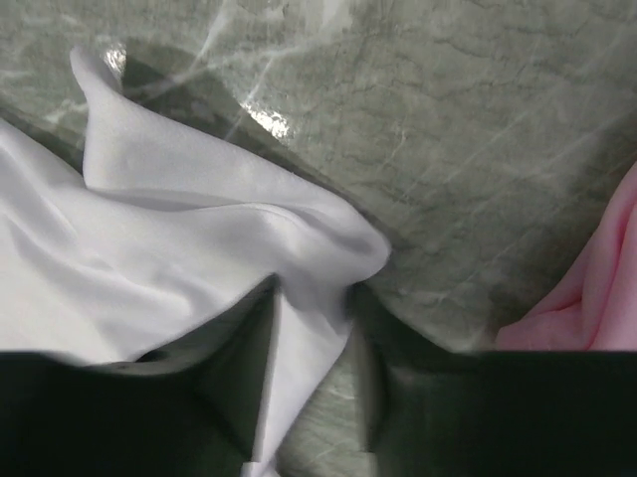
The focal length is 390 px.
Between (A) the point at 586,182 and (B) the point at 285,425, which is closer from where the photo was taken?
(A) the point at 586,182

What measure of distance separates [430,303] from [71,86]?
0.16 m

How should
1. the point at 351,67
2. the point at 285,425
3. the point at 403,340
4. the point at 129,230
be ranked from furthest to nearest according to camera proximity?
the point at 285,425 > the point at 129,230 > the point at 351,67 > the point at 403,340

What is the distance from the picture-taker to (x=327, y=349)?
6.45 inches

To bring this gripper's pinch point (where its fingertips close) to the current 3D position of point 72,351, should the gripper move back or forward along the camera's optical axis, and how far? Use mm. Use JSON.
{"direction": "forward", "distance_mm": 47}

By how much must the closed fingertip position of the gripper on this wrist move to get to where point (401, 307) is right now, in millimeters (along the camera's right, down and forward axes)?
(35, 10, 6)

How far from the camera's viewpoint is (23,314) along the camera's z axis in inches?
7.73

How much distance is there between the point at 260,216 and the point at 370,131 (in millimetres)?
48

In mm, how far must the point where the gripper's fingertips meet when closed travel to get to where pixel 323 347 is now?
32

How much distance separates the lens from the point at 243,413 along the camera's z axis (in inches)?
3.29

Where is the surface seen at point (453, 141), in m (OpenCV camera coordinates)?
(0.039, -0.029, 0.120)

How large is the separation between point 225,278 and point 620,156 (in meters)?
0.14

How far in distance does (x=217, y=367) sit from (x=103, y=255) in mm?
106

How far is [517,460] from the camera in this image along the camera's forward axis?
0.03 metres

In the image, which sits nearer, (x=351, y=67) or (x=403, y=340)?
(x=403, y=340)

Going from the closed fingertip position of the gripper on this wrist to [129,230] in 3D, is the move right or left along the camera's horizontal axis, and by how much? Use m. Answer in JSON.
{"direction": "left", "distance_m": 0.065}

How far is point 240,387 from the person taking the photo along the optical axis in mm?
80

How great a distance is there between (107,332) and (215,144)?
10.2 cm

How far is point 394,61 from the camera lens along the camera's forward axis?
0.368ft

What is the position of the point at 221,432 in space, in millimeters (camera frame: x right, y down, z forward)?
(-18, 35, 69)

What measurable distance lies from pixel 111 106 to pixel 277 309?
3.33 inches

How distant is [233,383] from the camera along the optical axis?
0.248 ft

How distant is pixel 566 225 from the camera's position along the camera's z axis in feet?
0.41

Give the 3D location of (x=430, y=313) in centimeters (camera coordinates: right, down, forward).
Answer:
(4.1, 3.0, 15.4)

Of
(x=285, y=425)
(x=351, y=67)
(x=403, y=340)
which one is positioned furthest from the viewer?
(x=285, y=425)

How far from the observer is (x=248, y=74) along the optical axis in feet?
0.41

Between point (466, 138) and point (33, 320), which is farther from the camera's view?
point (33, 320)
